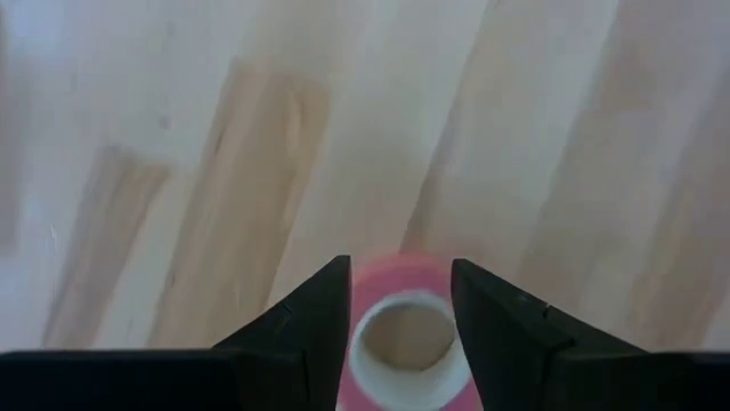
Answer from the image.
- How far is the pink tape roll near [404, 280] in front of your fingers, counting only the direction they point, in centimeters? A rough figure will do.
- 4 centimeters
